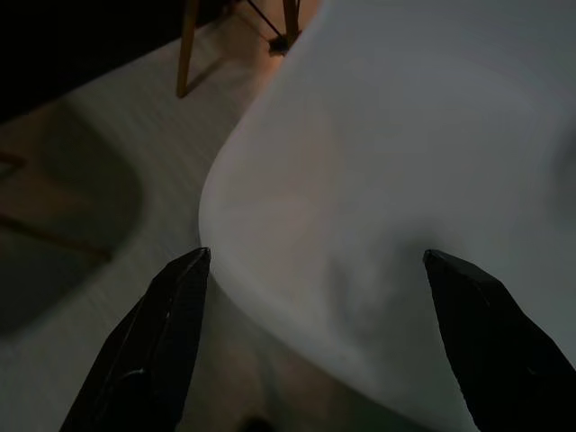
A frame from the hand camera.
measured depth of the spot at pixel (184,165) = 908 mm.
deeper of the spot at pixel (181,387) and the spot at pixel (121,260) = The spot at pixel (121,260).
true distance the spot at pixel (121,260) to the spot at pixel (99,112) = 445 mm.
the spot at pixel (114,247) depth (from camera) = 838 mm.
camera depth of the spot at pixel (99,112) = 1003 mm.
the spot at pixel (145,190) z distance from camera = 885 mm.
